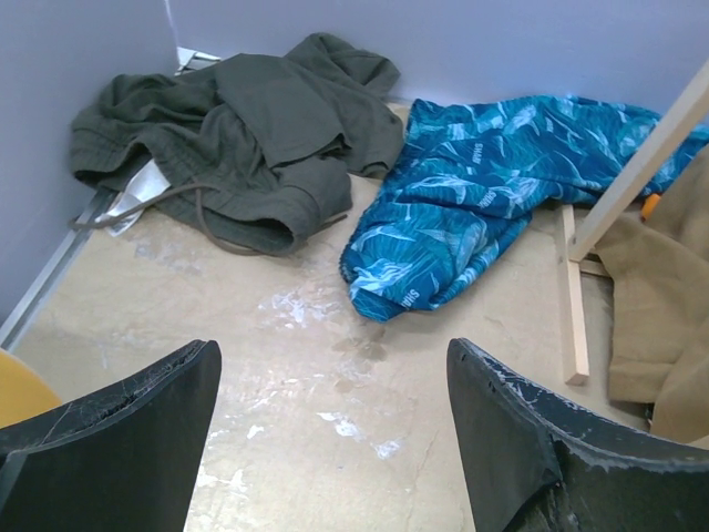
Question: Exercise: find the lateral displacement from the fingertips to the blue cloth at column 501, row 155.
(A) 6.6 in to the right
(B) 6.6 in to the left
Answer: (A) 6.6 in to the right

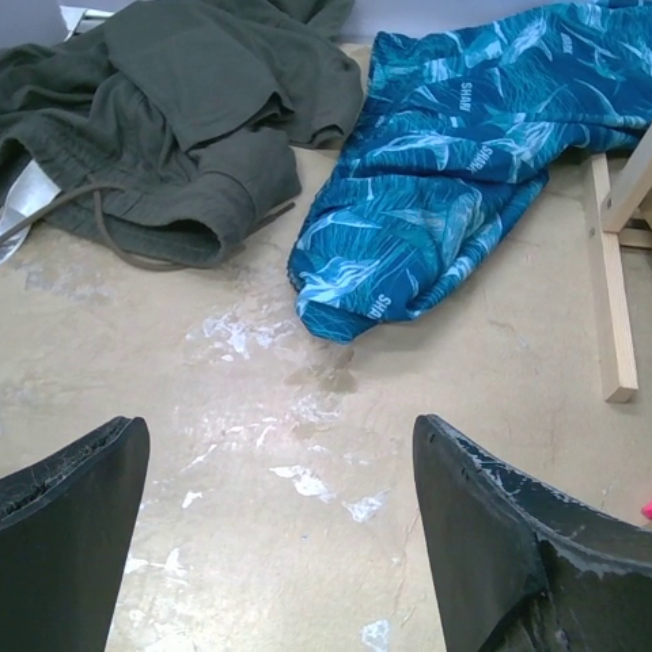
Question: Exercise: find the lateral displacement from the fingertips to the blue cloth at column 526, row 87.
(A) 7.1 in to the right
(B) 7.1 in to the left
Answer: (A) 7.1 in to the right

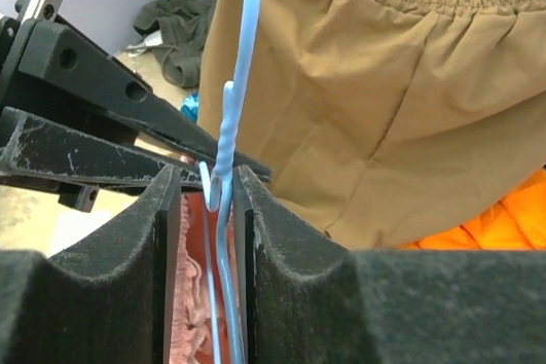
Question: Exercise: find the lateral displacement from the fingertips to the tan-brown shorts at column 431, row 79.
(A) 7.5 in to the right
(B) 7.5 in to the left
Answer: (A) 7.5 in to the right

